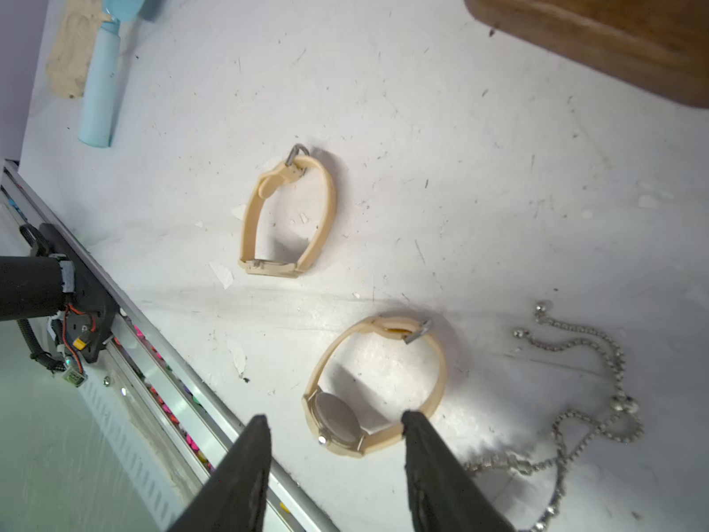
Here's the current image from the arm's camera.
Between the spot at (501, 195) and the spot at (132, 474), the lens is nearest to the spot at (501, 195).
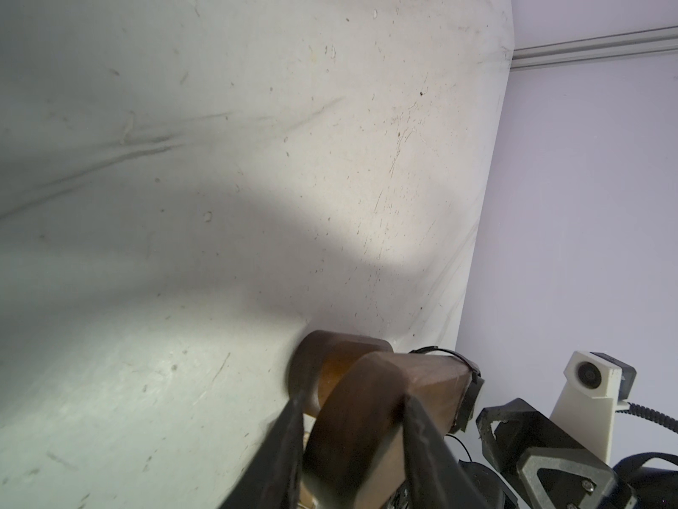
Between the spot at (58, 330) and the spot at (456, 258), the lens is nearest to the spot at (58, 330).
